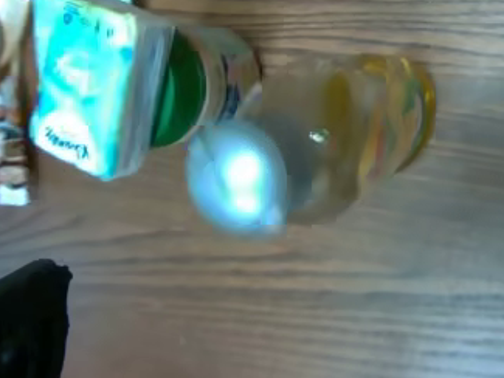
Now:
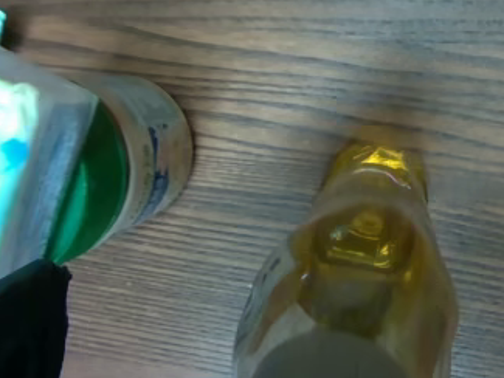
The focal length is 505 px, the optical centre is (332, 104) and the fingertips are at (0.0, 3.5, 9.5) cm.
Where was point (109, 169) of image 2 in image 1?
[190, 78]
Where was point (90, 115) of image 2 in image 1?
[171, 36]
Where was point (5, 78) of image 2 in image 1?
[119, 11]
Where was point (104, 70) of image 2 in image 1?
[198, 24]
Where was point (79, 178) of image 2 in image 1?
[169, 80]
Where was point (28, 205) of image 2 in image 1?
[138, 90]
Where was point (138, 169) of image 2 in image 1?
[212, 81]
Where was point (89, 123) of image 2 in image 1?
[171, 41]
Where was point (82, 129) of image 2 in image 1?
[167, 45]
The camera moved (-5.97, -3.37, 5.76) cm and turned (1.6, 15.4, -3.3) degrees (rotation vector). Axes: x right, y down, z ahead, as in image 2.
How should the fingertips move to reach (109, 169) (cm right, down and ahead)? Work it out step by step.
Same point in image 1: (190, 78)
Lens distortion: small
With the camera's turn undone = (190, 78) rotated by (-1.6, -15.4, 3.3) degrees = (29, 76)
Shift in y = 76 - 169 = -93 px
Pixels from centre = 76 - 104 = -28 px
Depth = (focal length × move down - pixels from centre × move ahead) / shift = (505 × (-3.37) - (-28) × 5.76) / (-93) = (-1701.85 - (-161.28)) / (-93) = -1540.57 / (-93) = 16.6 cm
Right of the camera = (x - centre x) × depth / focal length = (109 - 332) × 16.6 / 505 = -7.3 cm
Down from the camera = (y - centre y) × depth / focal length = (169 - 104) × 16.6 / 505 = 2.1 cm
Offset = (right, down, depth) - fingertips = (-7.3, 2.1, 16.6) - (0.0, 3.5, 9.5) = (-7.3, -1.4, 7.1) cm
Between the fingers? no
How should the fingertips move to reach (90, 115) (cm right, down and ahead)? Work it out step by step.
Same point in image 1: (171, 36)
Lens distortion: small
With the camera's turn undone = (171, 36) rotated by (-1.6, -15.4, 3.3) degrees = (9, 28)
Shift in y = 28 - 115 = -87 px
Pixels from centre = 28 - 104 = -76 px
Depth = (focal length × move down - pixels from centre × move ahead) / shift = (505 × (-3.37) - (-76) × 5.76) / (-87) = (-1701.85 - (-437.76)) / (-87) = -1264.09 / (-87) = 14.5 cm
Right of the camera = (x - centre x) × depth / focal length = (90 - 332) × 14.5 / 505 = -6.9 cm
Down from the camera = (y - centre y) × depth / focal length = (115 - 104) × 14.5 / 505 = 0.3 cm
Offset = (right, down, depth) - fingertips = (-6.9, 0.3, 14.5) - (0.0, 3.5, 9.5) = (-6.9, -3.2, 5.0) cm
Between the fingers? no
